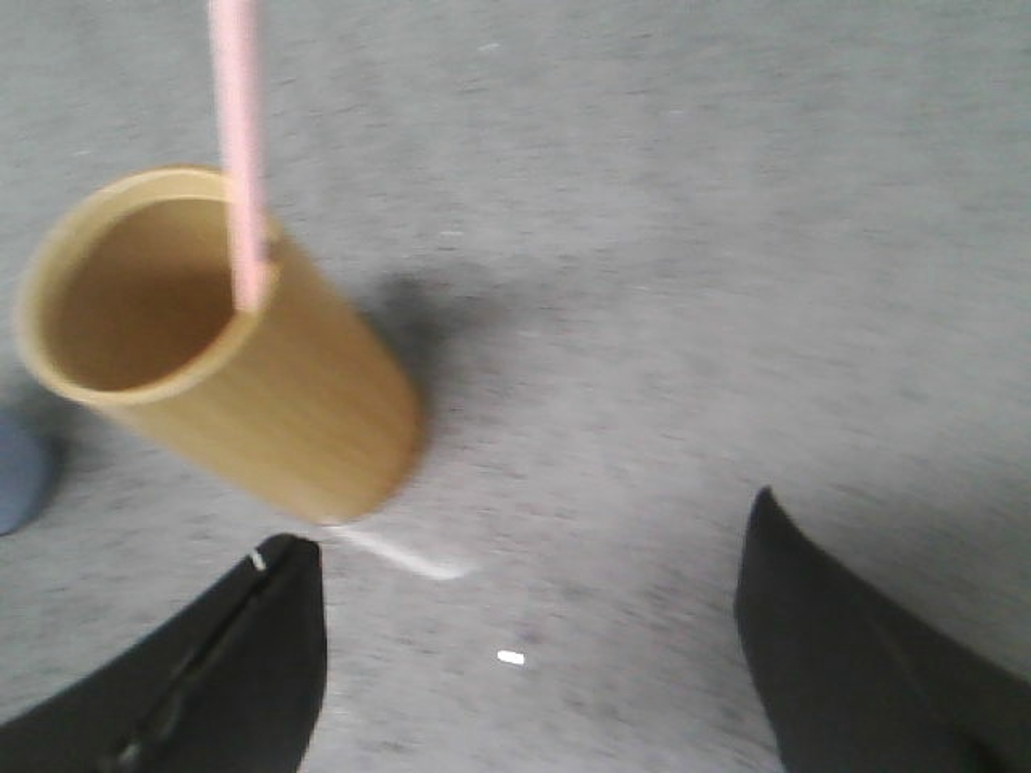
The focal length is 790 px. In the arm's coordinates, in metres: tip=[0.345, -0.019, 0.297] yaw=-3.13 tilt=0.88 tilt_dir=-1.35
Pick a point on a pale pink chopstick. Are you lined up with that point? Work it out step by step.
Pale pink chopstick: pixel (245, 148)
Going straight down, the gripper lands at: (665, 707)
Offset right in the image ≈ -0.067 m
Offset up in the image ≈ 0.108 m
Image right, in the arm's axes = (cos(yaw), sin(yaw)) = (cos(-3.13), sin(-3.13)) = (-1.000, -0.012)
Image up, in the arm's axes = (-sin(yaw), cos(yaw)) = (0.012, -1.000)
Move = offset right × image right + offset up × image up = -0.067 × (-1.000, -0.012) + 0.108 × (0.012, -1.000) = (0.068, -0.107) m
Goal = tip + move = (0.345, -0.019) + (0.068, -0.107) = (0.413, -0.126) m
Length of the move = √(0.068² + (-0.107)²) = 0.127 m
Lined up (within 0.02 m)? 0.127 ≥ 0.02, so no
